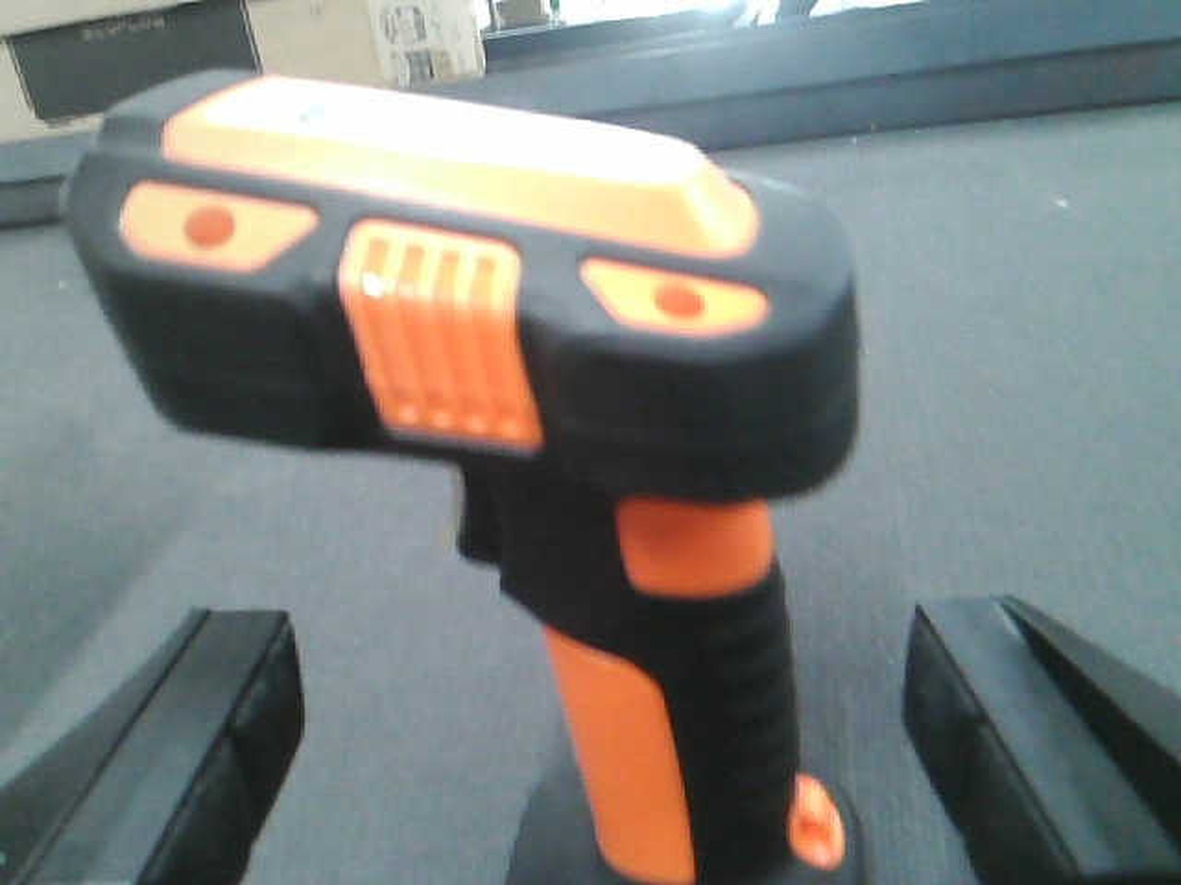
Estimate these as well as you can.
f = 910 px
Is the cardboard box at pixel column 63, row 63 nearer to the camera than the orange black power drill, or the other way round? the orange black power drill
